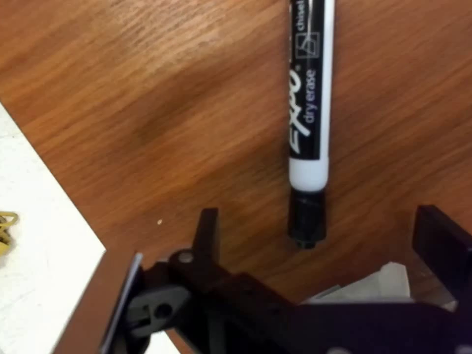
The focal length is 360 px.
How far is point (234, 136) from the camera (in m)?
0.164
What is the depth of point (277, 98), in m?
0.158
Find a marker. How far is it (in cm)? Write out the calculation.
Position in the image: (309, 123)
Endpoints: (289, 124), (330, 124)
Size in the image = 330 - 289 = 41 px
Real size ≈ 1.7 cm
Distance from the camera = focal length · real size / size in the image = 360 · 1.7 / 41 = 14.9 cm
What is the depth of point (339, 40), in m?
0.149
